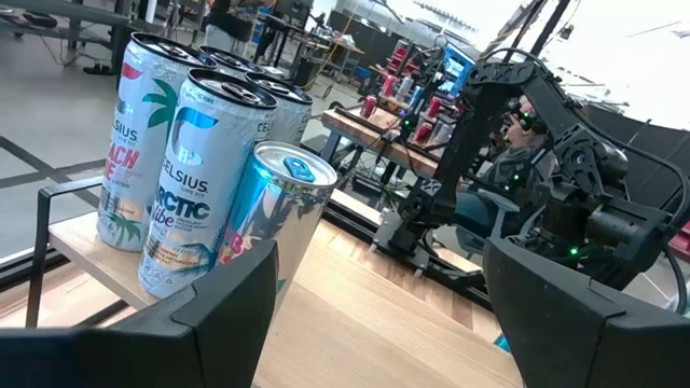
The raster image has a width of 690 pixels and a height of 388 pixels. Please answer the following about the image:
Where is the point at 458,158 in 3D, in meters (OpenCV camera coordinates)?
(0.213, -0.072, 0.667)

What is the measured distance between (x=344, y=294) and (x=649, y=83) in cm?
548.9

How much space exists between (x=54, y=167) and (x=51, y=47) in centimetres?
217.0

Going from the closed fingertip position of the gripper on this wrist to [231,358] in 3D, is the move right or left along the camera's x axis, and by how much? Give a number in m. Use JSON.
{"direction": "left", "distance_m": 0.034}

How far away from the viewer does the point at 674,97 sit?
3.99 meters

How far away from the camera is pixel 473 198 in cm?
209.6

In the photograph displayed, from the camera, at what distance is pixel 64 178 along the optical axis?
1.84m

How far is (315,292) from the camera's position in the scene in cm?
32.9

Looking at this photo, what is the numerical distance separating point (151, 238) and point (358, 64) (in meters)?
5.56

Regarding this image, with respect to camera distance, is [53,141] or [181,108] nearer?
[181,108]

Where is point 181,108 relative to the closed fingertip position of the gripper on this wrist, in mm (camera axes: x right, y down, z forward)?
(-104, -69, 88)

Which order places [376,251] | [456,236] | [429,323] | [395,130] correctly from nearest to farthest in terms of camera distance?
1. [429,323]
2. [376,251]
3. [395,130]
4. [456,236]

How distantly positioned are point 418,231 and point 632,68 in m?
5.17

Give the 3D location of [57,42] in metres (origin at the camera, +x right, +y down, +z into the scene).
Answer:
(-2.735, -1.458, 3.264)

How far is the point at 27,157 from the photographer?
1866 millimetres

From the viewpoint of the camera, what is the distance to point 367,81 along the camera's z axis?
17.793 ft

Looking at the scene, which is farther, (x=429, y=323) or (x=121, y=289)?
(x=429, y=323)

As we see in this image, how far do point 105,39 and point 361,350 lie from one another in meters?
4.27

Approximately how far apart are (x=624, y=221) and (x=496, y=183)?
1677 millimetres

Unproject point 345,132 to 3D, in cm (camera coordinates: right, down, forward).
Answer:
(-0.8, -33.3, 179.7)

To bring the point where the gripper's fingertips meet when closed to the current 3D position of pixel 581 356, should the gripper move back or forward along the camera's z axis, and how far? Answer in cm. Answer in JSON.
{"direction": "back", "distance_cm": 4.3}

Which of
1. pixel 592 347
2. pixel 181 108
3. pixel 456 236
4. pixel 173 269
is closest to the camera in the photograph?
pixel 592 347

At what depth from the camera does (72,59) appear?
3165 mm

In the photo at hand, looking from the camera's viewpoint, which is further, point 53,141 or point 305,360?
point 53,141

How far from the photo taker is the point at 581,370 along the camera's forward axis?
0.07 metres

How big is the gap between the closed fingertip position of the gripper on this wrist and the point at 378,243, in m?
0.65

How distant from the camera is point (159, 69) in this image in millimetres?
213
